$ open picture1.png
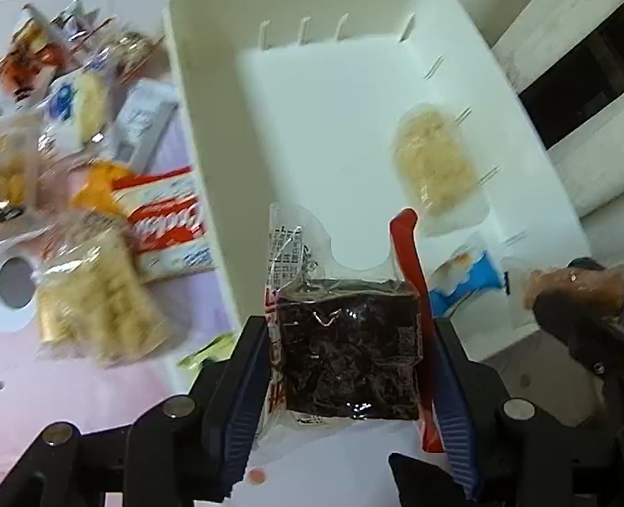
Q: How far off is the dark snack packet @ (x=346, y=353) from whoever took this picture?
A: 0.111 meters
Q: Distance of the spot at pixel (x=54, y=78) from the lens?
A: 0.302 meters
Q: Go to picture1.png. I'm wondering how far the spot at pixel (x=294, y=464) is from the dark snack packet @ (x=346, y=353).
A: 0.208 meters
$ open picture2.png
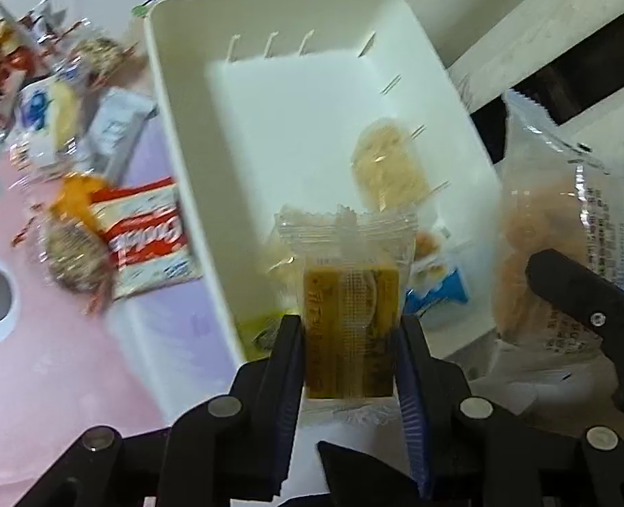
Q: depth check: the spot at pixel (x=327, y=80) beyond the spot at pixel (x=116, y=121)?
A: yes
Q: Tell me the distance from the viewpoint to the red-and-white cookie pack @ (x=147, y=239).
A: 0.293 meters
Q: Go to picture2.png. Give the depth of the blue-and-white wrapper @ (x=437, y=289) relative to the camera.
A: 0.358 meters
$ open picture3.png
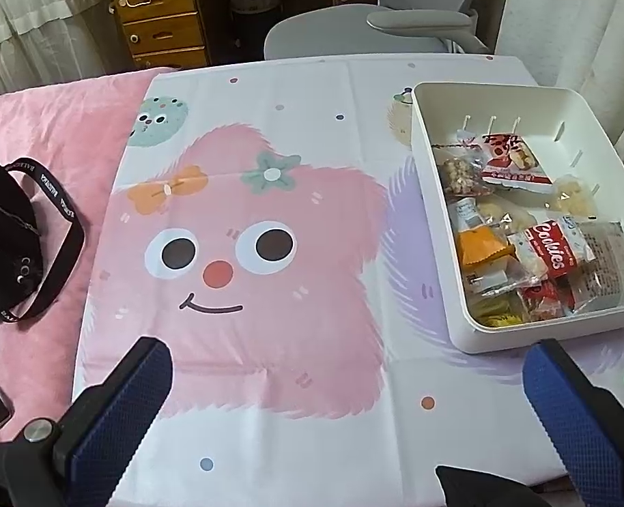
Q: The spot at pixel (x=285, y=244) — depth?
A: 0.467 meters
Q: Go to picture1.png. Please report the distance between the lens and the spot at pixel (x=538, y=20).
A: 0.262 meters
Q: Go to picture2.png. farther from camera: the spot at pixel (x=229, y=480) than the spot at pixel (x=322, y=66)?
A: no
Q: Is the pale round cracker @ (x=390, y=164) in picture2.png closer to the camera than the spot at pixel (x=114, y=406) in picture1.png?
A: no
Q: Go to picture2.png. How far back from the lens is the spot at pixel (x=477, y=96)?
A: 0.353 meters
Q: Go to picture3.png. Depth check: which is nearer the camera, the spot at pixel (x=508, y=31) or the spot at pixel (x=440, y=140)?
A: the spot at pixel (x=440, y=140)
